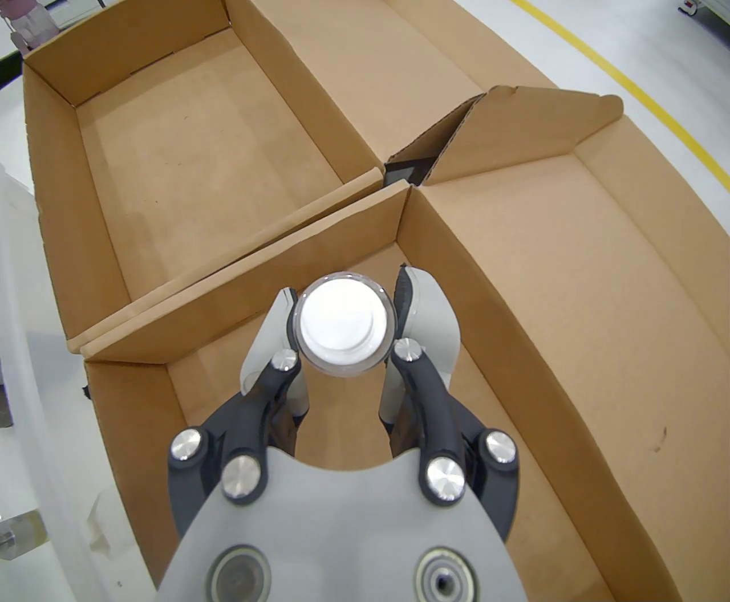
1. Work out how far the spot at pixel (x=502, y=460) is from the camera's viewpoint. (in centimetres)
~6.4 centimetres.
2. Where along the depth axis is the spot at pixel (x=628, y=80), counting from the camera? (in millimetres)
~1077 millimetres.
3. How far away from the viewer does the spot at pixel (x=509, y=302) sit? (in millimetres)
~138 millimetres.
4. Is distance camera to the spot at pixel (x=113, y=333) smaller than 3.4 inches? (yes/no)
No.
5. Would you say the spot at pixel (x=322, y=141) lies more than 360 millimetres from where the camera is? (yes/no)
No.
